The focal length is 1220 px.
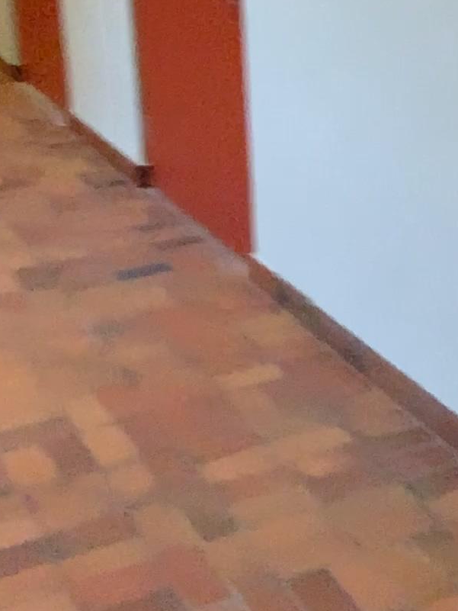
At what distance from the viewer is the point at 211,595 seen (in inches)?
102

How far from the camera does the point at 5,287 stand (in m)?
4.16

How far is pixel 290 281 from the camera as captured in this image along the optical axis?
3.91 metres

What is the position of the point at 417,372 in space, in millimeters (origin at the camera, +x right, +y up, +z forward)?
(504, -180, 3285)

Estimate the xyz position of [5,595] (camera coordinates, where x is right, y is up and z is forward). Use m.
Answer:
(-0.46, -0.59, 2.64)

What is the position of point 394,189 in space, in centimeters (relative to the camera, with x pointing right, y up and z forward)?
(43, 30, 312)

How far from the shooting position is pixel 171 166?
175 inches

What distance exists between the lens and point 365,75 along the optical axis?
3135 mm

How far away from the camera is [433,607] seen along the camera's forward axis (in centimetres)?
251

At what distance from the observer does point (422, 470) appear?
9.70 feet

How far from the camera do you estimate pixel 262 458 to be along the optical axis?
3063 mm

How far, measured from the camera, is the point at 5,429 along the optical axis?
3.27m
